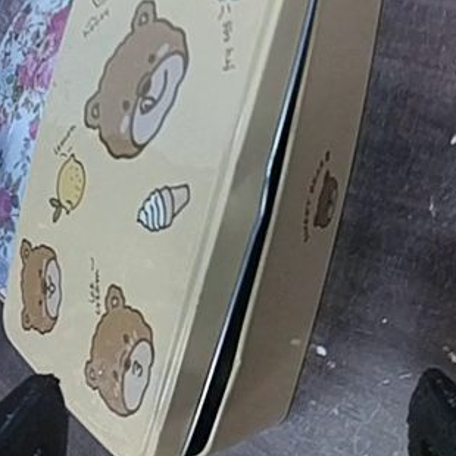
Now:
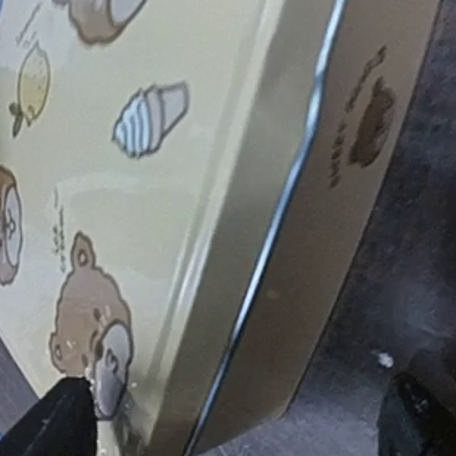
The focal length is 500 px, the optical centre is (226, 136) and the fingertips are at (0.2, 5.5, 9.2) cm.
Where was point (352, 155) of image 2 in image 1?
[315, 221]
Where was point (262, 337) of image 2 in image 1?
[266, 337]
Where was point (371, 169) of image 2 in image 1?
[327, 229]
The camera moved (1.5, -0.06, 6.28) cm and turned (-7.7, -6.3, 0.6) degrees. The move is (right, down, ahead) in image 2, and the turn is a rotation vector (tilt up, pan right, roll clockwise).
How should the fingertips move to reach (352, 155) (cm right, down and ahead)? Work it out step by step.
Same point in image 1: (315, 221)
Lens distortion: too large to triangulate
Depth ≈ 10.0 cm
Right of the camera = (x − centre x) × depth ÷ focal length = (352 − 226) × 10.0 ÷ 500 = 2.5 cm
Down from the camera = (y − centre y) × depth ÷ focal length = (155 − 136) × 10.0 ÷ 500 = 0.4 cm
Offset = (right, down, depth) − fingertips = (2.5, 0.4, 10.0) − (0.2, 5.5, 9.2) = (2.3, -5.1, 0.8) cm
If I closed now, would that point be between the fingertips? no
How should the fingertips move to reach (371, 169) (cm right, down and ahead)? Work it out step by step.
Same point in image 1: (327, 229)
Lens distortion: too large to triangulate
Depth ≈ 11.1 cm
Right of the camera = (x − centre x) × depth ÷ focal length = (371 − 226) × 11.1 ÷ 500 = 3.2 cm
Down from the camera = (y − centre y) × depth ÷ focal length = (169 − 136) × 11.1 ÷ 500 = 0.7 cm
Offset = (right, down, depth) − fingertips = (3.2, 0.7, 11.1) − (0.2, 5.5, 9.2) = (3.0, -4.8, 1.9) cm
If I closed now, would that point be between the fingertips? no
